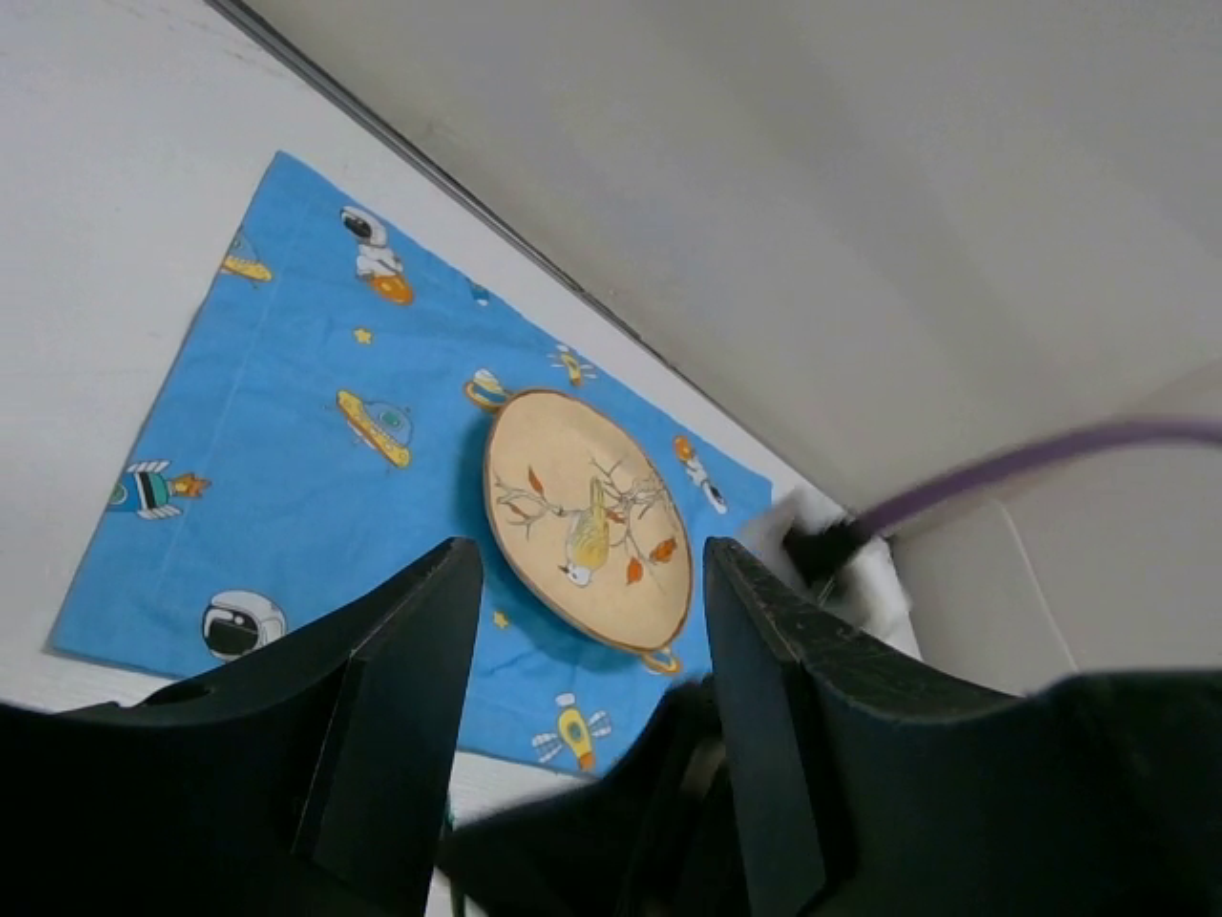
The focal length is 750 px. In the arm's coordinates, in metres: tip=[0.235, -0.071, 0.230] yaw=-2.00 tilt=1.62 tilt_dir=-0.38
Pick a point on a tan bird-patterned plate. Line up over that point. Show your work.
Tan bird-patterned plate: at (585, 516)
Spot straight below the gripper: (168, 822)
Gap right in the image: about 0.190 m
Gap up in the image: about 0.250 m
Image right, in the arm's axes = (cos(yaw), sin(yaw)) = (cos(-2.00), sin(-2.00)) = (-0.416, -0.909)
Image up, in the arm's axes = (-sin(yaw), cos(yaw)) = (0.909, -0.416)
Move = gap right * image right + gap up * image up = 0.190 * (-0.416, -0.909) + 0.250 * (0.909, -0.416) = (0.148, -0.277) m
Target = tip + move = (0.235, -0.071) + (0.148, -0.277) = (0.383, -0.348) m
Length of the move = sqrt(0.148^2 + (-0.277)^2) = 0.314 m
Lined up to begin with (within 0.02 m)? 0.314 >= 0.02, so no
